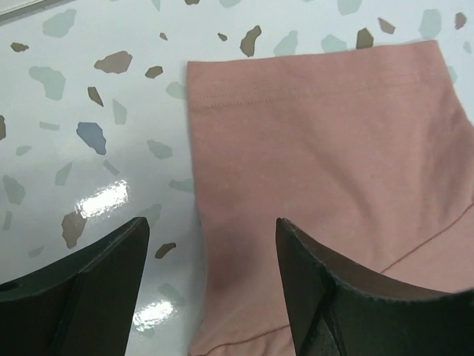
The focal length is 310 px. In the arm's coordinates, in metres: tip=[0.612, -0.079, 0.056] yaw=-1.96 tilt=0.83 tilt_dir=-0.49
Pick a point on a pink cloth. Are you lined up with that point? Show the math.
Pink cloth: pixel (349, 144)
Where the gripper would land if lowered straight down: (207, 212)
Error right in the image ~ 0.091 m
Error up in the image ~ 0.042 m
Image right, in the arm's axes = (cos(yaw), sin(yaw)) = (cos(-1.96), sin(-1.96)) = (-0.379, -0.925)
Image up, in the arm's axes = (-sin(yaw), cos(yaw)) = (0.925, -0.379)
Move = error right * image right + error up * image up = 0.091 * (-0.379, -0.925) + 0.042 * (0.925, -0.379) = (0.004, -0.100) m
New position = tip + move = (0.612, -0.079) + (0.004, -0.100) = (0.616, -0.179) m
Distance to move = sqrt(0.004**2 + (-0.100)**2) = 0.100 m
Lined up (within 0.02 m)? 0.100 >= 0.02, so no
